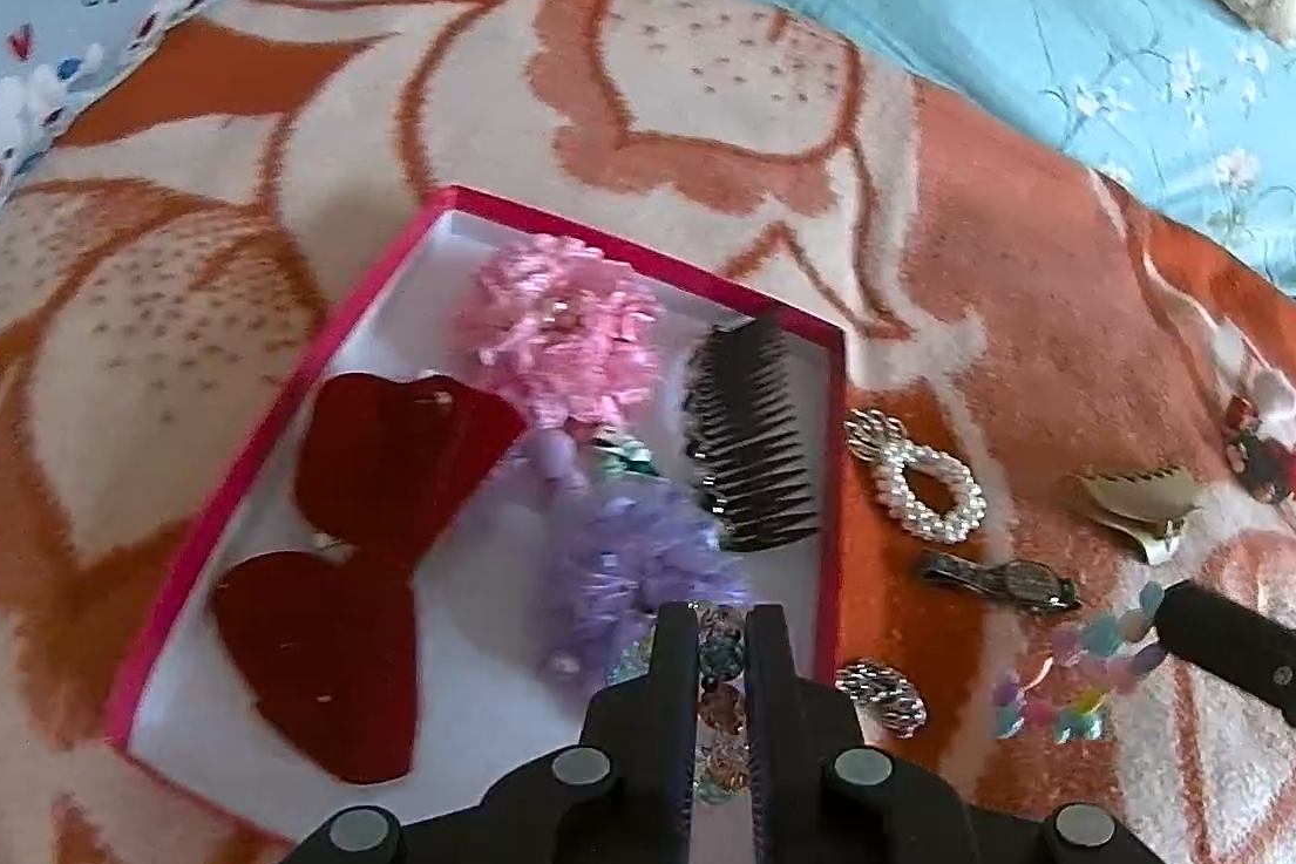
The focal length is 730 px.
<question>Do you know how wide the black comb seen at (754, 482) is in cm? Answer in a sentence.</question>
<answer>I'd estimate 4.6 cm.</answer>
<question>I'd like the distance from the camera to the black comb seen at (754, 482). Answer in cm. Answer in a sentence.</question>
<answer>The depth is 28.8 cm.</answer>
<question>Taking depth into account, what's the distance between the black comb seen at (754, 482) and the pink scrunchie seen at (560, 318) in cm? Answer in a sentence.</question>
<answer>That's roughly 10.2 cm.</answer>
